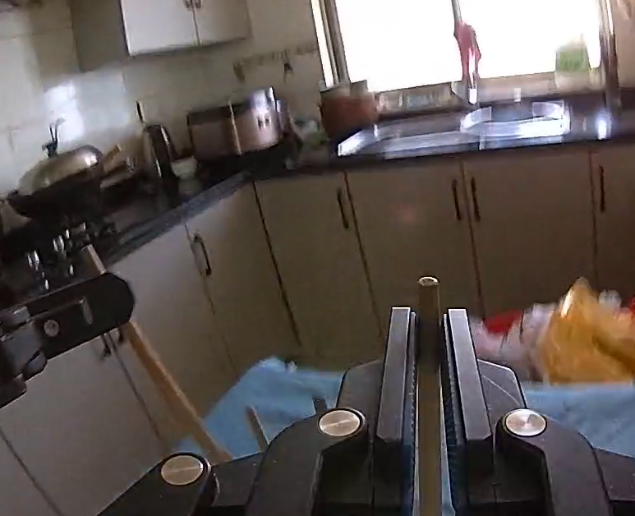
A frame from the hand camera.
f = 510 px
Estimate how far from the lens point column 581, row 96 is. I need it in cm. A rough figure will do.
161
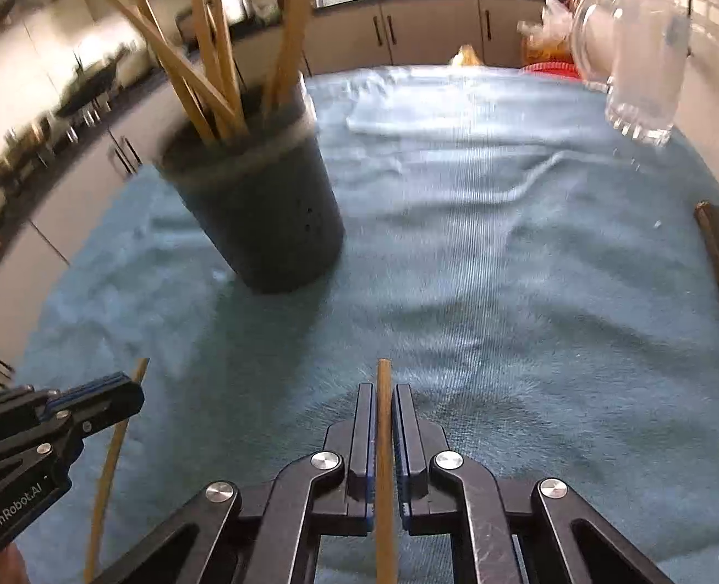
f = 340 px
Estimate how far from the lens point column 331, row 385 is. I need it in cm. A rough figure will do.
16
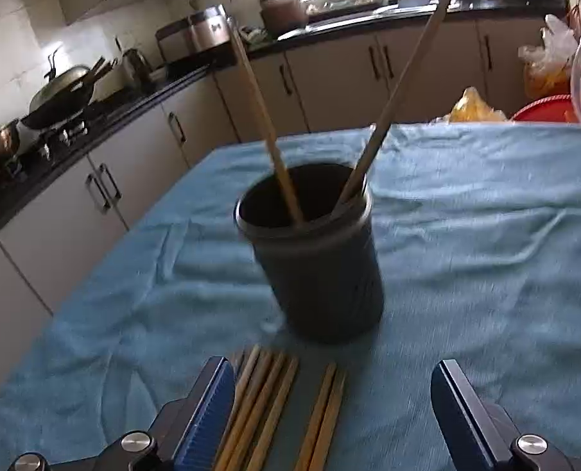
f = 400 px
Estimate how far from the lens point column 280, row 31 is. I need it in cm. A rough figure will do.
173
